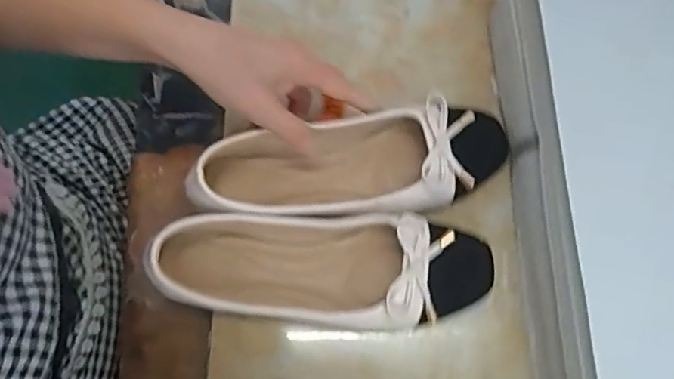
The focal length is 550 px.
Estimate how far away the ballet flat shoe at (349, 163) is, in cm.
42.6
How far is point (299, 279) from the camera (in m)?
0.366
